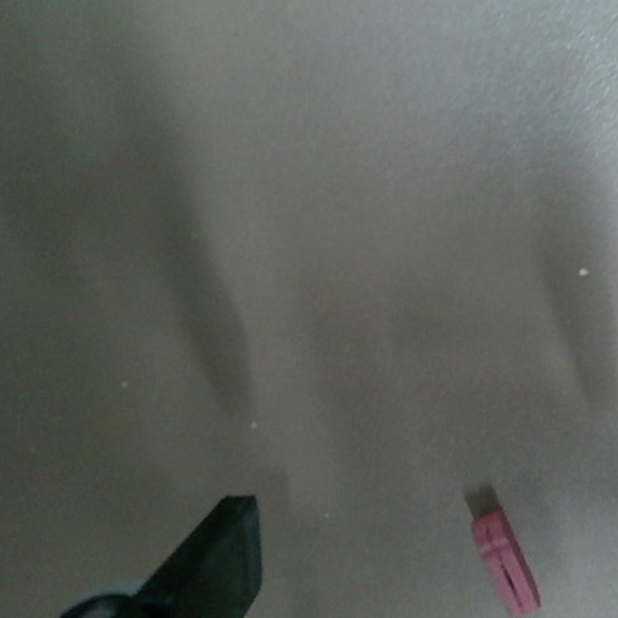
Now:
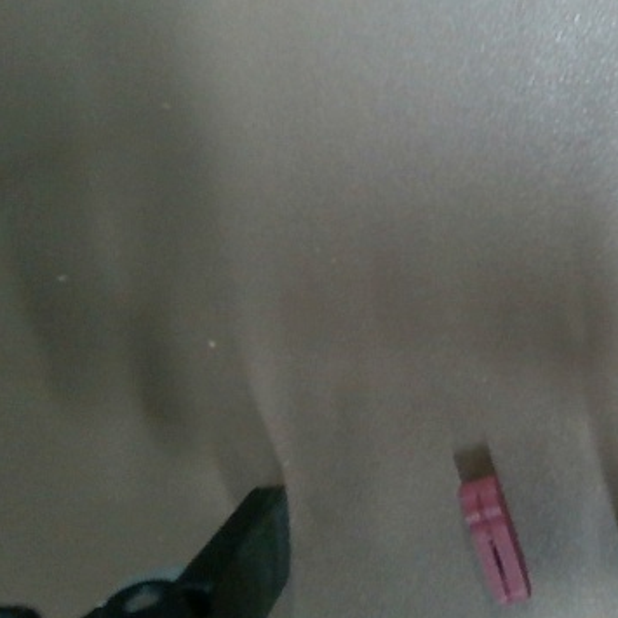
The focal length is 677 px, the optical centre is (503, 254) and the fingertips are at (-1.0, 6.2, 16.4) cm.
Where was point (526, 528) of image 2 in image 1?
[532, 546]
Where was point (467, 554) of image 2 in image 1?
[484, 577]
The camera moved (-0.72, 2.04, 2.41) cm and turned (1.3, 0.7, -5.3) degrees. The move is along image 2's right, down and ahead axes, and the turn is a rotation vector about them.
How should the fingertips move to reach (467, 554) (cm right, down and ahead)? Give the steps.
Match in image 1: (484, 577)
Lens distortion: small
With the camera's turn undone = (484, 577) rotated by (-1.3, -0.7, 5.3) degrees = (445, 593)
Disparity in y = 593 - 554 = 39 px
Pixels from centre = 593 - 254 = 339 px
Depth = (focal length · move down - pixels from centre · move ahead) / disparity = (677 · 2.04 - 339 · 2.41) / 39 = (1381.08 - 816.99) / 39 = 564.09 / 39 = 14.5 cm
Right of the camera = (x - centre x) · depth / focal length = (467 - 503) · 14.5 / 677 = -0.8 cm
Down from the camera = (y - centre y) · depth / focal length = (554 - 254) · 14.5 / 677 = 6.4 cm
Offset = (right, down, depth) - fingertips = (-0.8, 6.4, 14.5) - (-1.0, 6.2, 16.4) = (0.2, 0.2, -1.9) cm
If I closed now, would that point be between the fingertips? yes
